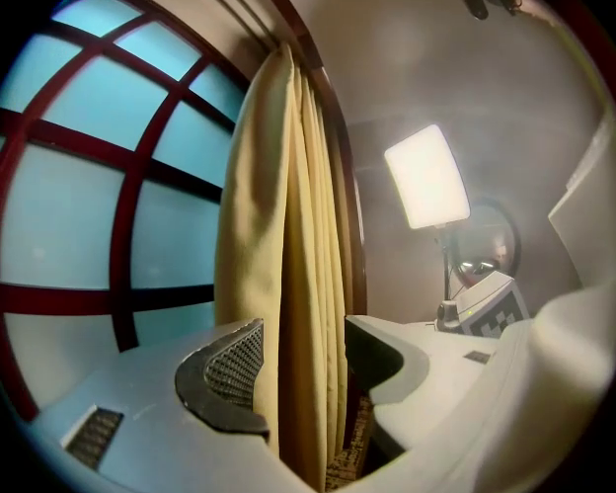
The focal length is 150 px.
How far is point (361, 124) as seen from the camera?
4.218 ft

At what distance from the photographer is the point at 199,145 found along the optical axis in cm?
29.4

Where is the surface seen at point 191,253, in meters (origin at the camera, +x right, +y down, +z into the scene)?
(-0.257, 0.015, 0.278)

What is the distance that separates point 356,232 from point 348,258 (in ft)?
0.441

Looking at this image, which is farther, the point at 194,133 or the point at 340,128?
the point at 340,128

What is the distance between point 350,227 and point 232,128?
65.0 centimetres

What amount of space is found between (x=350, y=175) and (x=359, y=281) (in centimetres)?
55.8

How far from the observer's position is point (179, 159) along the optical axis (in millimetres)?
248

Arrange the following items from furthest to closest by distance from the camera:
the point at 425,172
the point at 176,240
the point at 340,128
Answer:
1. the point at 340,128
2. the point at 425,172
3. the point at 176,240

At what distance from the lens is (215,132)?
1.099ft

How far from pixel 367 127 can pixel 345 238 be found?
1.397 meters

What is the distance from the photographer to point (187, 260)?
26.8cm

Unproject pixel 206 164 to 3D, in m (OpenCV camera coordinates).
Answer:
(-0.266, -0.217, 0.319)

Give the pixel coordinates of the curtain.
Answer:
(288,240)

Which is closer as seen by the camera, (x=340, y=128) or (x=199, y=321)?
(x=199, y=321)

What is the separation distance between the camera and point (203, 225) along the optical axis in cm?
31.3

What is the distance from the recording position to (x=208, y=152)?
1.054 feet

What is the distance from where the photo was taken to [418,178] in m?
0.562
